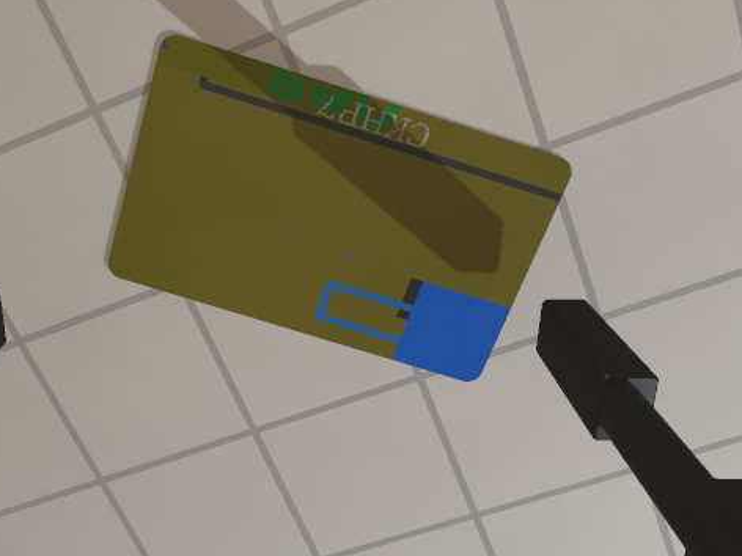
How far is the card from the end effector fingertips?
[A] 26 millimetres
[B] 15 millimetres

A

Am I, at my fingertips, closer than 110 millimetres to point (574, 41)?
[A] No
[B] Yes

B

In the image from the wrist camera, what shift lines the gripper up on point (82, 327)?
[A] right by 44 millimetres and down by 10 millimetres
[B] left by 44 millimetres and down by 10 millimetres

B

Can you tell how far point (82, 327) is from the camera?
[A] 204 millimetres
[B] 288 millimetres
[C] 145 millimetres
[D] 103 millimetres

C

